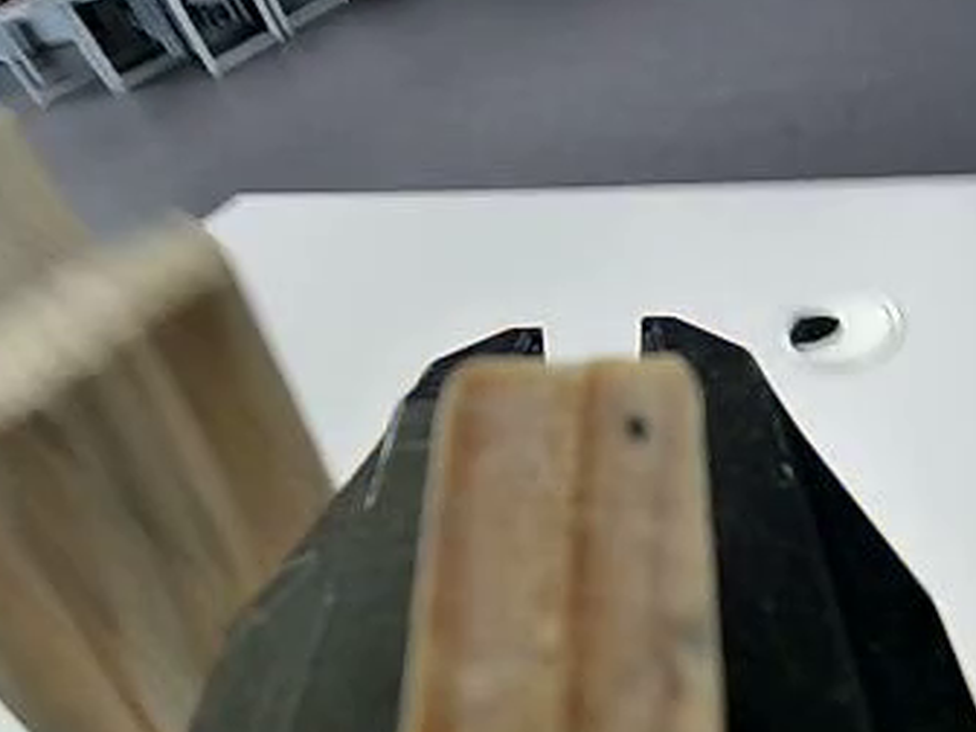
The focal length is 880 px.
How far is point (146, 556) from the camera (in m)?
0.168
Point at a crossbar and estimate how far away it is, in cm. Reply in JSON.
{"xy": [553, 727], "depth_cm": 4.8}
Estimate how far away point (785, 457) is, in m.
0.064
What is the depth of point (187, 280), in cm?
16.1
